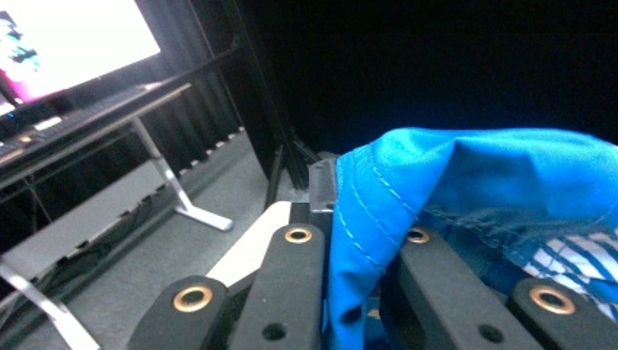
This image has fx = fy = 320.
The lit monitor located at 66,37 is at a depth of 121.1 cm.
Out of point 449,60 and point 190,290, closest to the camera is point 190,290.
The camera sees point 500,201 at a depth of 7.4 cm.
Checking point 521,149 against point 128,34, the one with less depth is point 521,149.
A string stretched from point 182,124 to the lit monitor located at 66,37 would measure 101.8 cm.
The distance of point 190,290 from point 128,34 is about 163.5 cm.
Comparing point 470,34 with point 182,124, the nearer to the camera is point 470,34.
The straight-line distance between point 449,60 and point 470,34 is 9.0 cm.
